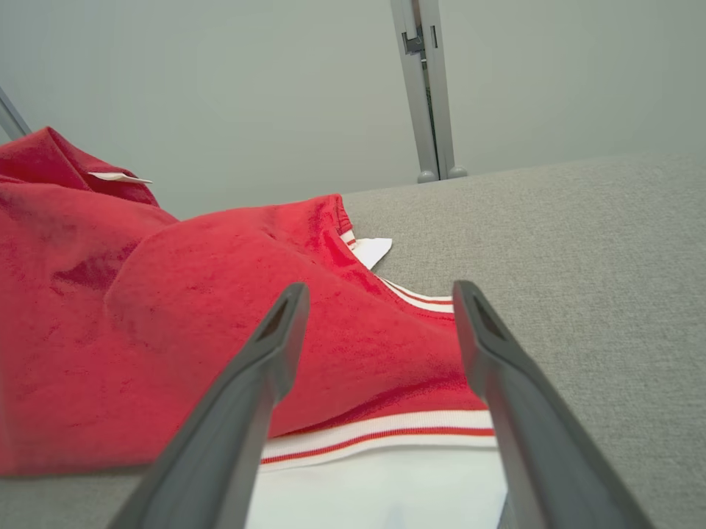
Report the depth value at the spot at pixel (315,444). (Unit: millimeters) 192
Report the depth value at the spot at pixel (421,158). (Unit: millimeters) 769
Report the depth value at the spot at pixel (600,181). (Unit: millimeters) 336
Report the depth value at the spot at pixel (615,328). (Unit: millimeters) 201
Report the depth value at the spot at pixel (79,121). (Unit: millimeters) 879
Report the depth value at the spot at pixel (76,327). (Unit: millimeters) 231
